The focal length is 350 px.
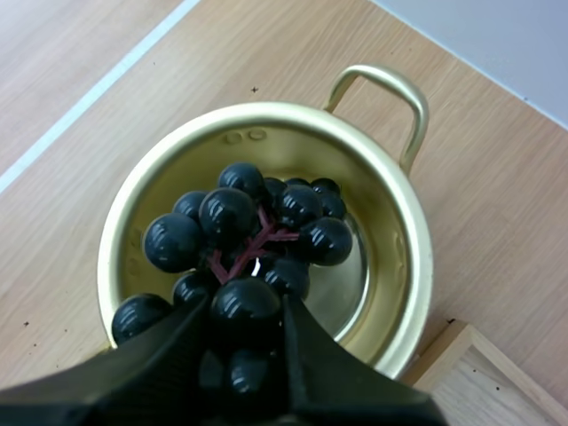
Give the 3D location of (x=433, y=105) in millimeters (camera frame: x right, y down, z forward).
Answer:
(106, -80, 246)

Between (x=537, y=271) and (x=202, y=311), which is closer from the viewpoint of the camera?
(x=202, y=311)

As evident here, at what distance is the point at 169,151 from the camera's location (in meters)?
0.18

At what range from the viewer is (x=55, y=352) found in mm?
241

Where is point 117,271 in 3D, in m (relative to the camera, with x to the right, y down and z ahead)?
(-0.088, 0.029, 0.179)

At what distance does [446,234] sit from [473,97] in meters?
0.10

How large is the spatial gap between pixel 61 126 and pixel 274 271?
0.26 m

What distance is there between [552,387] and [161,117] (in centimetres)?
31.9

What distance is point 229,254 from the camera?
131mm

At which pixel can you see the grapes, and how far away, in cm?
(239,225), 12.4 cm

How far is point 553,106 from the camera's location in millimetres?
232

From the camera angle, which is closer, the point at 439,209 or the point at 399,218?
the point at 399,218

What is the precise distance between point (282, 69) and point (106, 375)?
0.834 feet

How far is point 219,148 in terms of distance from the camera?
196 millimetres

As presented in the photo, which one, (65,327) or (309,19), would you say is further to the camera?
(309,19)

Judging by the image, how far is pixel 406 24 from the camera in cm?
26.3

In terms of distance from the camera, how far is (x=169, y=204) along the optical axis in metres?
0.20

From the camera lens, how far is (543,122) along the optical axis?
9.16 inches
